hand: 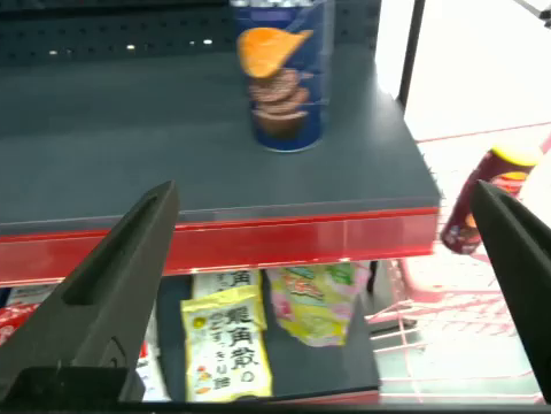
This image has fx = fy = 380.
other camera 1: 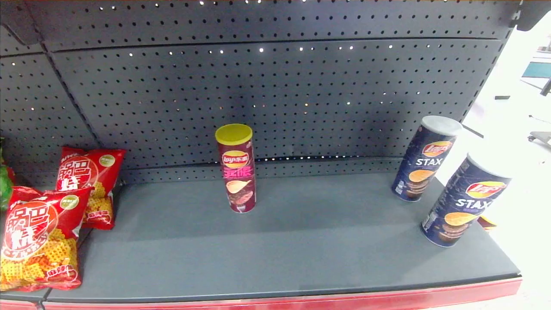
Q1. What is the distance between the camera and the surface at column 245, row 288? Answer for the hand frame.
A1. 54.3 centimeters, roughly.

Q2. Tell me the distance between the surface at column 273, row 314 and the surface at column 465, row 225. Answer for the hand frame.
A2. 29.8 centimeters

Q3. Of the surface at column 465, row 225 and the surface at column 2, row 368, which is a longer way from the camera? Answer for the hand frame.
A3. That would be the surface at column 465, row 225.

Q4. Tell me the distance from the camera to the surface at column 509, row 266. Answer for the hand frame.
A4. The camera is 9.7 centimeters from the surface at column 509, row 266.

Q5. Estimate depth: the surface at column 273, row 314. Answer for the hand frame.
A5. Around 55.9 centimeters.

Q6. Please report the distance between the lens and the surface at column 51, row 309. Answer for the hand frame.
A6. 7.7 centimeters or so.

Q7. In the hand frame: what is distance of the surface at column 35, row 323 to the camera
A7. 7.4 centimeters.

